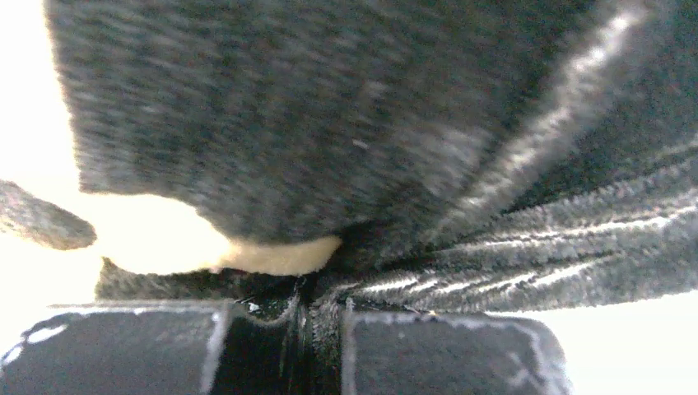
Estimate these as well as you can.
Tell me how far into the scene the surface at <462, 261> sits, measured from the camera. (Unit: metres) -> 0.082 metres.
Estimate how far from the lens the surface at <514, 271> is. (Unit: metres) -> 0.081 metres.
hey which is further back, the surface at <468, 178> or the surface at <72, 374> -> The surface at <468, 178>.
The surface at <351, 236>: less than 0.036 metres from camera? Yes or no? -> No.
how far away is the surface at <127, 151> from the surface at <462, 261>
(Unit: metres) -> 0.072 metres.
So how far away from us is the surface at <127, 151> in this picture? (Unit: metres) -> 0.060 metres.
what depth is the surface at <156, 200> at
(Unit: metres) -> 0.072 metres.
